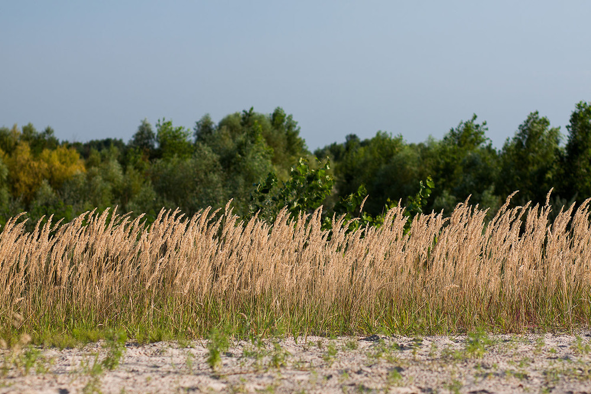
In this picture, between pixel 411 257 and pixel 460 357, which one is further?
pixel 411 257

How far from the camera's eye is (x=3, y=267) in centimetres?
563

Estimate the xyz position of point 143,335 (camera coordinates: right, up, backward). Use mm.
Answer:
(-1406, -1284, -4887)

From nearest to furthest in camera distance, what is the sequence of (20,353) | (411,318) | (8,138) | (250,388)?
(250,388)
(20,353)
(411,318)
(8,138)

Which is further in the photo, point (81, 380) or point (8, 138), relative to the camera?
point (8, 138)

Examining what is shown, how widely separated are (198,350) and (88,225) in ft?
7.64

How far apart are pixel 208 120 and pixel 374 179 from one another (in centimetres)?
1573

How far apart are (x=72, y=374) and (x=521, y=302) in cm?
429

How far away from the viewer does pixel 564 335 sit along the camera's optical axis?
5.17 meters

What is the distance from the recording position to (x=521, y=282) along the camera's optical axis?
18.6ft

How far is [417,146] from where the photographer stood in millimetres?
42812

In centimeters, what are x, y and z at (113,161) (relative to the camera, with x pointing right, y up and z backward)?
(-1209, 235, -3506)

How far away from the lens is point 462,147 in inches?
1182

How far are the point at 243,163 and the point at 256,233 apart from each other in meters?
18.7

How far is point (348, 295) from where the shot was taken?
17.6ft

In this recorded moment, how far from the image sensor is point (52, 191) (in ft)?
104

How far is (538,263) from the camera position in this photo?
588cm

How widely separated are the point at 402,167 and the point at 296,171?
86.1ft

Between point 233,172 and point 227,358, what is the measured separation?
20777 mm

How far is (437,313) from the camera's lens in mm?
5371

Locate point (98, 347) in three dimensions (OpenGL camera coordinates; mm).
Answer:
(-1756, -1337, -4711)

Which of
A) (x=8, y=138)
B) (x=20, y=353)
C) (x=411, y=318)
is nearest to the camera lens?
(x=20, y=353)

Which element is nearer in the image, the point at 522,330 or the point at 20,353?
the point at 20,353
